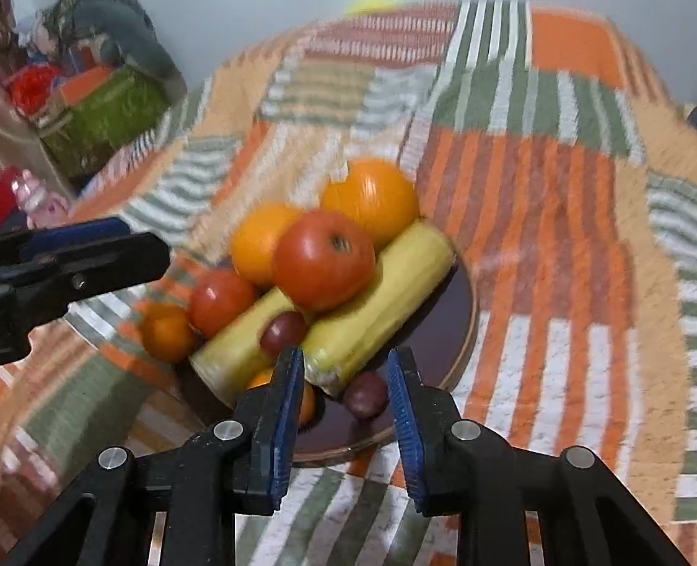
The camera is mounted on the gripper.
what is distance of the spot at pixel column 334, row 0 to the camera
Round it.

about 39 in

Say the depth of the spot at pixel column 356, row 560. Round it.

about 5 in

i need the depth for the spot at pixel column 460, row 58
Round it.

about 15 in

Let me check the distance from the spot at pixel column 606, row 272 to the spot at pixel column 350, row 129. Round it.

about 11 in

